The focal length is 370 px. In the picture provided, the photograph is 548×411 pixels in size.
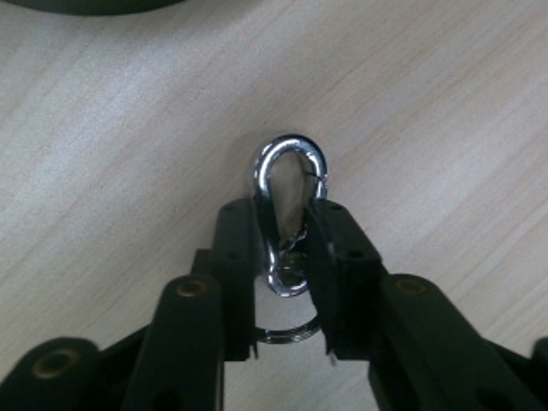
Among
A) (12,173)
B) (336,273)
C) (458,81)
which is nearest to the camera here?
(336,273)

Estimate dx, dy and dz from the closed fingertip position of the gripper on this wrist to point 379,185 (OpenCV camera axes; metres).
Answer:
(0.031, -0.013, 0.006)

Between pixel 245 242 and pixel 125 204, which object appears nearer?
pixel 245 242

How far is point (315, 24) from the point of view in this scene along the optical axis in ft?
0.343

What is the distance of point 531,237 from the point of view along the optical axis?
0.135 m

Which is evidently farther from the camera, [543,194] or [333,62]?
[543,194]

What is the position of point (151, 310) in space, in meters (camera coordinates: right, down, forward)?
(-0.038, 0.033, 0.112)

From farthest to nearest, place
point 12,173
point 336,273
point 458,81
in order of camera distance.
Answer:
point 458,81 → point 12,173 → point 336,273

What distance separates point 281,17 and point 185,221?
64 mm

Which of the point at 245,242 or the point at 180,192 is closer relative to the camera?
the point at 245,242

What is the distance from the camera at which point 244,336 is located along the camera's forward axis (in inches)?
2.78

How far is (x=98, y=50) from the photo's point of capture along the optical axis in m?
0.094

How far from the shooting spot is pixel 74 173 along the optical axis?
9.9 centimetres

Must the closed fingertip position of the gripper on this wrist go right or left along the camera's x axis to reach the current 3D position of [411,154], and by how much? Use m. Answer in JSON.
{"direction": "right", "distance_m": 0.041}

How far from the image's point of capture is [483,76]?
4.67 inches

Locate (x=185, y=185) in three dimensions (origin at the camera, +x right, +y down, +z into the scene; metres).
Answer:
(-0.026, -0.006, 0.106)

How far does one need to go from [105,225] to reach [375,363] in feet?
0.258

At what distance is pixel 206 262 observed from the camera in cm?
8.1

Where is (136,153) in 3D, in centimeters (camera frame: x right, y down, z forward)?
(-3.9, -1.5, 10.1)

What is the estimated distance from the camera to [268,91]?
4.16 inches

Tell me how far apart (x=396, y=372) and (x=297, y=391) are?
2.84 inches

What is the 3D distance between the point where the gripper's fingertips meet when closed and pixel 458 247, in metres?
0.063

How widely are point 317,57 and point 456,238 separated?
7.5cm

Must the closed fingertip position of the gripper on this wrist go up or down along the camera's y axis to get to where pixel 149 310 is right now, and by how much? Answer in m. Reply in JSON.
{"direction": "down", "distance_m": 0.026}

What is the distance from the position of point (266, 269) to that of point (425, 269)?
61 millimetres

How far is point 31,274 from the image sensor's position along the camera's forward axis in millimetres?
102

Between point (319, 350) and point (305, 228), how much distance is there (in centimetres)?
5.3
